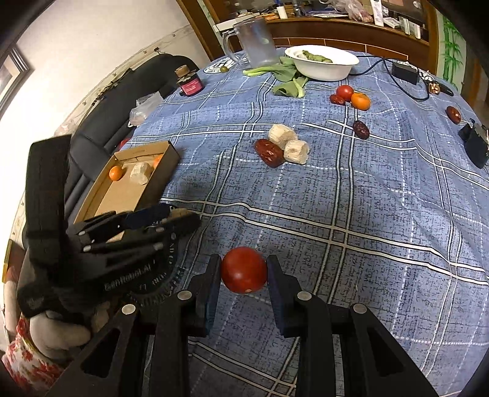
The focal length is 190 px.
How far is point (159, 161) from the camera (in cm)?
25.4
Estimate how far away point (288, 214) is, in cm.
19.1
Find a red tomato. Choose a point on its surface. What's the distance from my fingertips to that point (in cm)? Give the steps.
Where the fingertips would meet: at (243, 262), depth: about 12.9 cm
Red tomato: at (243, 269), depth: about 10.8 cm
Ahead = object depth - fingertip depth = 10.8 - 12.9 = -2.1 cm
Right of the fingertips: about 0.0 cm
Down from the fingertips: about -0.2 cm
Total distance = sqrt(ahead^2 + right^2 + down^2) = sqrt((-2.1)^2 + 0.0^2 + (-0.2)^2) = 2.1 cm
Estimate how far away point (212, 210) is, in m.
0.225
